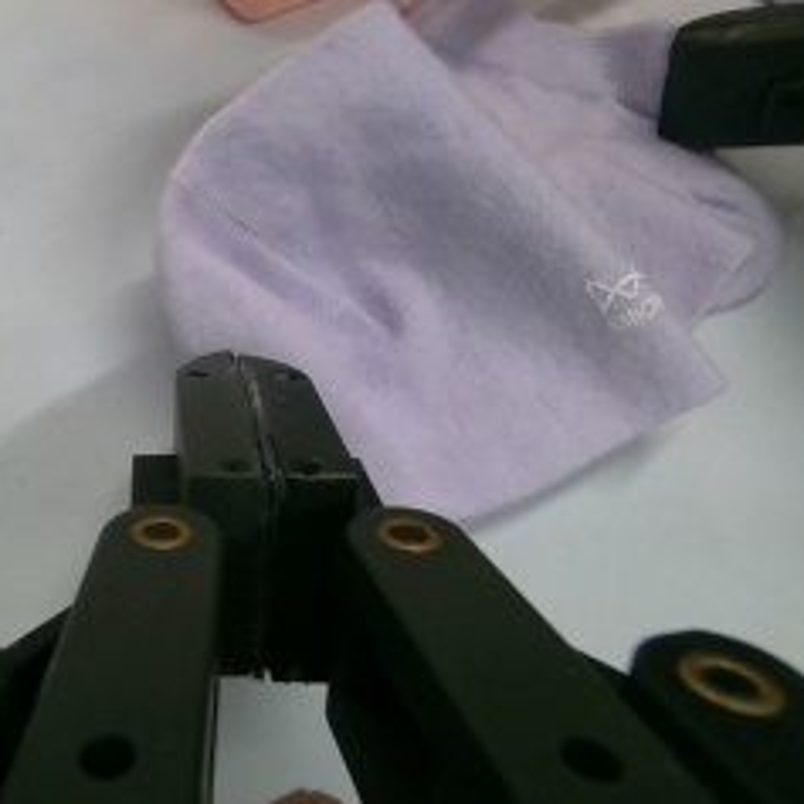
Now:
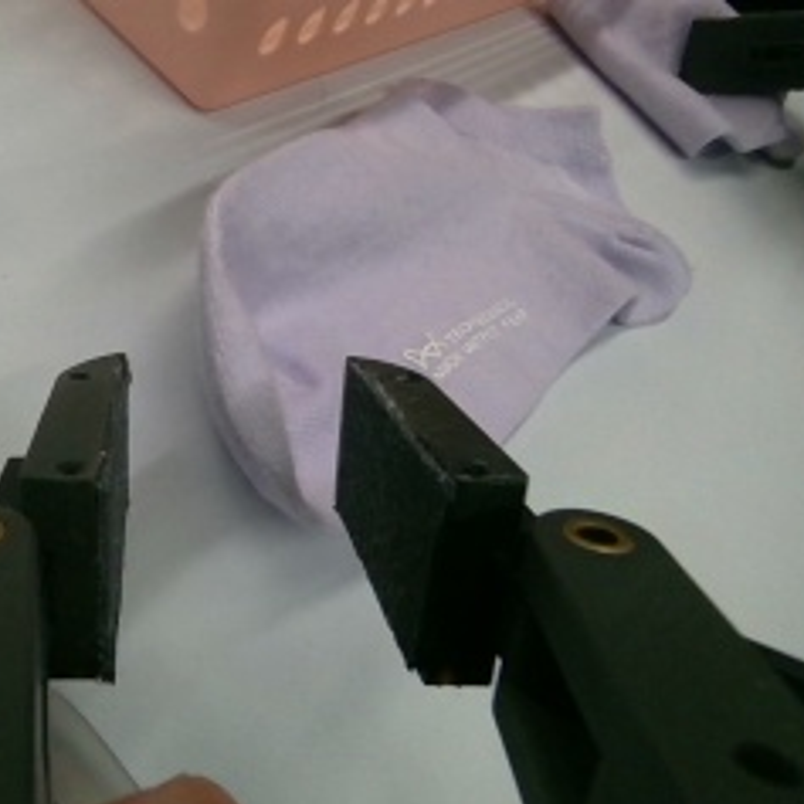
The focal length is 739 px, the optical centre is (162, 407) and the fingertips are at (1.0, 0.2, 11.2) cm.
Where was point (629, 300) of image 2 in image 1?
[740, 263]
